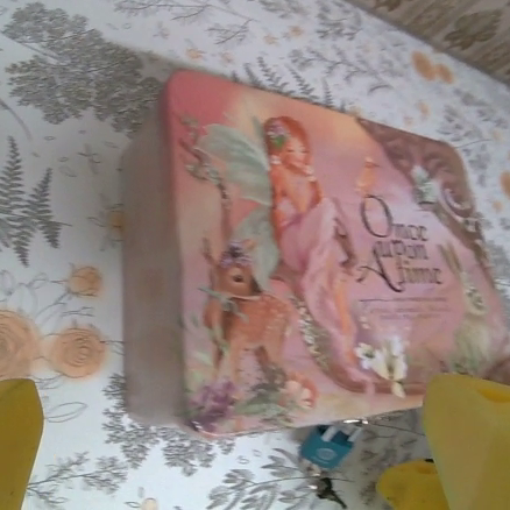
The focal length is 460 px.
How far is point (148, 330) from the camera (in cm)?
22.3
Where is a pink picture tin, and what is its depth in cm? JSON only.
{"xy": [314, 243], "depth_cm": 24.2}
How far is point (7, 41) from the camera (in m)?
0.283
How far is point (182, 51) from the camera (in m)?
0.353
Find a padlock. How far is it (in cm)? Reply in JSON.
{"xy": [328, 446], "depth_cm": 27.1}
